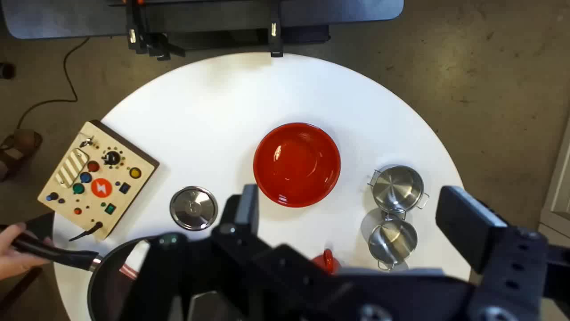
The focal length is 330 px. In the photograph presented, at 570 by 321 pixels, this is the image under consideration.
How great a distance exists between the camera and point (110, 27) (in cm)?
55.8

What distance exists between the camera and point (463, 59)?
134.3cm

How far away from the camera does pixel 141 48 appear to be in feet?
1.702

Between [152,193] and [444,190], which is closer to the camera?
[444,190]

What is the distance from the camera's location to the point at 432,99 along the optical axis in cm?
137.7

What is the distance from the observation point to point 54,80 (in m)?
1.389

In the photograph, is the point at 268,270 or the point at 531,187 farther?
the point at 531,187

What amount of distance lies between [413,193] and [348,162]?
139 mm

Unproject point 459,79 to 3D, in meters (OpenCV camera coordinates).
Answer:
(0.725, -0.343, 1.361)

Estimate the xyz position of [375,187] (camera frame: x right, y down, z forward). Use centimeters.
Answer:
(18.2, 5.1, 66.2)

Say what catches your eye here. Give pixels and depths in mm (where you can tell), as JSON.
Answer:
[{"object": "towel", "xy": [136, 258]}, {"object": "pan", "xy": [109, 286], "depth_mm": 673}]

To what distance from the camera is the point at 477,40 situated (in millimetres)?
1329

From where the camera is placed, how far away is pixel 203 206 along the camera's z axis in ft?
2.196

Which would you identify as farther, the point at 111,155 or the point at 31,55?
the point at 31,55

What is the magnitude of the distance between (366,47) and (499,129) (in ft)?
2.240

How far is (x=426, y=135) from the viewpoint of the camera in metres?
0.655

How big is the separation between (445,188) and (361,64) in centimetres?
127.8

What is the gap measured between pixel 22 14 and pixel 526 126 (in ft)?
5.614
